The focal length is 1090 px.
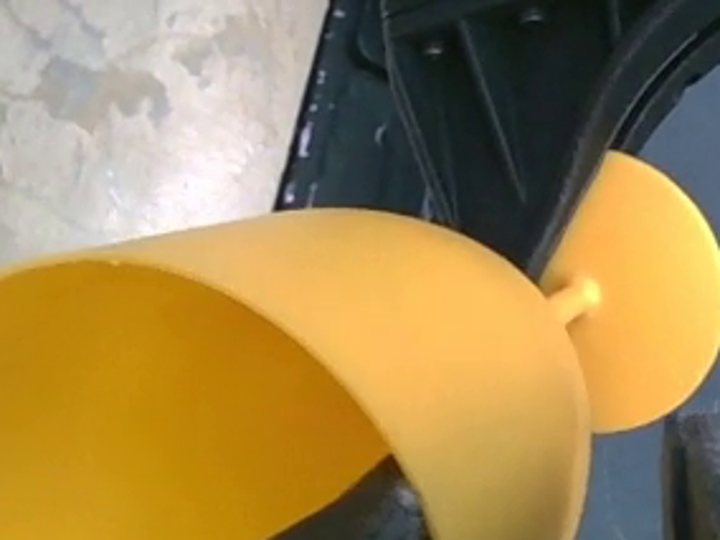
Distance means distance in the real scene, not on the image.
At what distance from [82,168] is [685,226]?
0.254 m

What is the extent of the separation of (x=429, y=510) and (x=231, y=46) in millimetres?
386

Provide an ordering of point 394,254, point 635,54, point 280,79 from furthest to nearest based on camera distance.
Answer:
1. point 280,79
2. point 635,54
3. point 394,254

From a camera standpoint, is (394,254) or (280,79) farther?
(280,79)

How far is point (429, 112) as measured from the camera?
11.06 inches

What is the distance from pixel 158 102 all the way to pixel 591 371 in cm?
24.6

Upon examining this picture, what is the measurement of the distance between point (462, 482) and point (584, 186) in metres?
0.146

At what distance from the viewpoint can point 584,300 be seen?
0.267 meters

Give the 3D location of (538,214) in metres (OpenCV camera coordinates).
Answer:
(0.044, -0.014, 0.266)

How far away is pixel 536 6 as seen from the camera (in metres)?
0.255

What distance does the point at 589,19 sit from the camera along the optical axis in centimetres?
24.9

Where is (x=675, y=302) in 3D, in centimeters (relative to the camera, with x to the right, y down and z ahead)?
(7.8, 0.8, 26.2)

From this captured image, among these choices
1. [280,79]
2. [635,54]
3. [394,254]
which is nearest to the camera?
[394,254]

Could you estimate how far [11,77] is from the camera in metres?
0.434

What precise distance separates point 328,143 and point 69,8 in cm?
11.1

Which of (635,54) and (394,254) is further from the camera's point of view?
(635,54)

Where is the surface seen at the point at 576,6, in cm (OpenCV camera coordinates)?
(5.0, -6.2, 25.0)

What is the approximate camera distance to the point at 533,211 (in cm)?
26.8

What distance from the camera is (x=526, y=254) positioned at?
0.882 feet

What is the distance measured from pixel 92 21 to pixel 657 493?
329 mm

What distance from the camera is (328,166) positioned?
0.486 meters

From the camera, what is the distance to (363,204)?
1.600 ft
